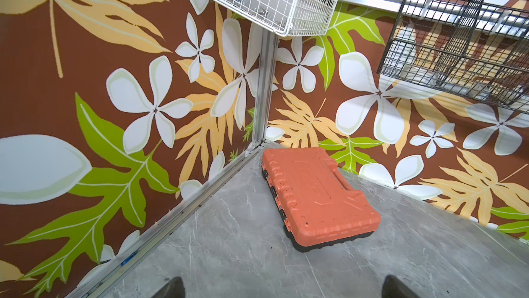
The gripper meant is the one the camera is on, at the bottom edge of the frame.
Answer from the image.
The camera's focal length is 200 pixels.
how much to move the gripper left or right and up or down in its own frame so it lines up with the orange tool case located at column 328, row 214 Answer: Right 9.3 cm, down 14.8 cm
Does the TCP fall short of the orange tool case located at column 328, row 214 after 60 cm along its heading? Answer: No
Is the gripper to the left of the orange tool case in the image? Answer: Yes
